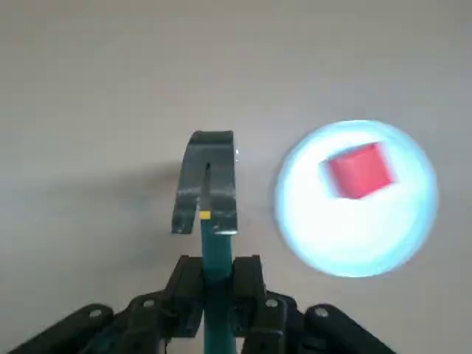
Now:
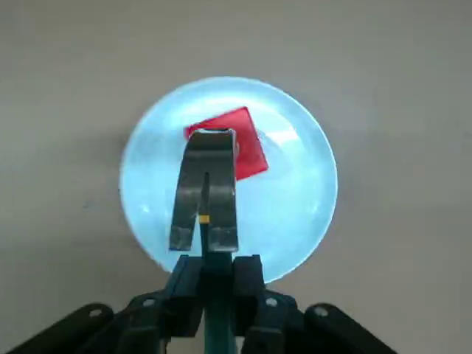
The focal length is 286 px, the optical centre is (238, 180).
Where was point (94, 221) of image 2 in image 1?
[248, 237]
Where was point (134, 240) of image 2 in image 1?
[280, 249]
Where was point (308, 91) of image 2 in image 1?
[400, 125]
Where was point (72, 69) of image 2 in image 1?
[230, 120]
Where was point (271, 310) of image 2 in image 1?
on the gripper
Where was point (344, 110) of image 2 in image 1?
[424, 136]
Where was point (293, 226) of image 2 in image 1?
[400, 224]
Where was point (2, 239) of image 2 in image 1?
[172, 260]
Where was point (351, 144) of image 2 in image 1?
[432, 160]
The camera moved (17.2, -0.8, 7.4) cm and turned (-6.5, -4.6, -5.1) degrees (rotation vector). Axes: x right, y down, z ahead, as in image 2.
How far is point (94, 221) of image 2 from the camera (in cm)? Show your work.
Match in image 1: (248, 237)
Lens distortion: small
Without the rotation = (248, 237) rotated by (6.5, 4.6, 5.1) degrees = (267, 206)
Disparity in x = 267 - 94 = 173 px
Pixels from centre = 267 - 238 = 29 px
Depth = (focal length * move right - pixels from centre * move ahead) / disparity = (286 * 17.2 - 29 * 7.4) / 173 = (4919.2 - 214.6) / 173 = 4704.6 / 173 = 27.2 cm
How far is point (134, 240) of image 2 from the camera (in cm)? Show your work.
Match in image 1: (280, 249)
Lens distortion: small
Without the rotation = (280, 249) rotated by (6.5, 4.6, 5.1) degrees = (298, 221)
Disparity in x = 298 - 134 = 164 px
Pixels from centre = 298 - 238 = 60 px
Depth = (focal length * move right - pixels from centre * move ahead) / disparity = (286 * 17.2 - 60 * 7.4) / 164 = (4919.2 - 444) / 164 = 4475.2 / 164 = 27.3 cm
